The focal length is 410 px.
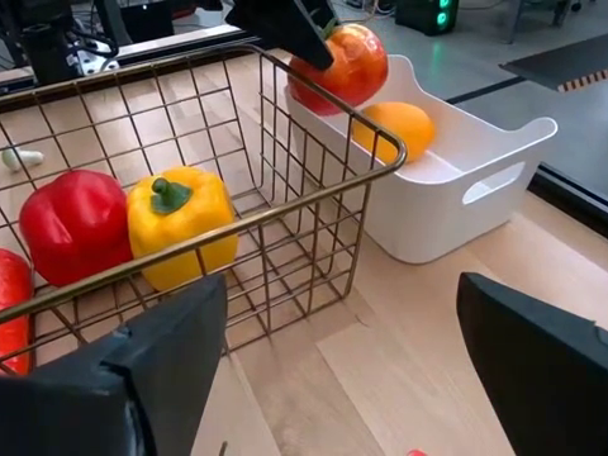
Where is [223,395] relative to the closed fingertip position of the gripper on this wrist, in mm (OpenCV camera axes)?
(-58, 80, 135)

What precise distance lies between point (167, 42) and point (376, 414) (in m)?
0.69

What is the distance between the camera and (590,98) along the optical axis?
98.98 inches

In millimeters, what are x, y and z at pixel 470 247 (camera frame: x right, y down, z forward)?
(130, 15, 323)

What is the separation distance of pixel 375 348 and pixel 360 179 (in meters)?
0.12

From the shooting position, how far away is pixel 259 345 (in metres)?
0.27

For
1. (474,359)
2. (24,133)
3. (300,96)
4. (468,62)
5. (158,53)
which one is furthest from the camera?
(468,62)

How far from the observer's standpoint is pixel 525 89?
264.0 centimetres

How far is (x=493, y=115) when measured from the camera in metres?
2.40

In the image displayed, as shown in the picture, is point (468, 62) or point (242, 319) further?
point (468, 62)

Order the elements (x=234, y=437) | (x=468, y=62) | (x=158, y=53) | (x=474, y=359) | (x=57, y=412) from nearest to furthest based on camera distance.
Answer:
(x=57, y=412) → (x=474, y=359) → (x=234, y=437) → (x=158, y=53) → (x=468, y=62)

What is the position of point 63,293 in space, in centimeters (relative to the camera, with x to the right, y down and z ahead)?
(-8.5, 2.3, 14.5)

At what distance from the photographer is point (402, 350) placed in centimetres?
25.9

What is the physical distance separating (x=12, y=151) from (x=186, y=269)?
0.32 metres

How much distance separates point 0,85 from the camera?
613 millimetres

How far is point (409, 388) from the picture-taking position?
0.24m

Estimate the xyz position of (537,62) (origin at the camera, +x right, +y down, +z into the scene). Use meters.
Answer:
(1.692, -1.197, 2.973)

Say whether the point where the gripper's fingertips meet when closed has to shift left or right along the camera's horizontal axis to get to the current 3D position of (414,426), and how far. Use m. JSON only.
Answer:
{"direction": "right", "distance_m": 0.050}

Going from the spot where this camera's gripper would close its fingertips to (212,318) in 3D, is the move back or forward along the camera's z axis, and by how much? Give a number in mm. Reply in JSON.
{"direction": "back", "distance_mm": 19}

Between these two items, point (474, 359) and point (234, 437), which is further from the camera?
point (234, 437)

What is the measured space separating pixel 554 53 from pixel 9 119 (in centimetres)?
359.6

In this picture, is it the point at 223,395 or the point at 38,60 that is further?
the point at 38,60

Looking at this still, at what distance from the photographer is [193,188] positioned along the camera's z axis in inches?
10.88

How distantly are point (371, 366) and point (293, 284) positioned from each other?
0.276ft

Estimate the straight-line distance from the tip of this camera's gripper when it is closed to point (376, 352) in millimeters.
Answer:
166

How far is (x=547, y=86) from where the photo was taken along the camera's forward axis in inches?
104.52

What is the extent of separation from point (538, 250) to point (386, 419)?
184 mm
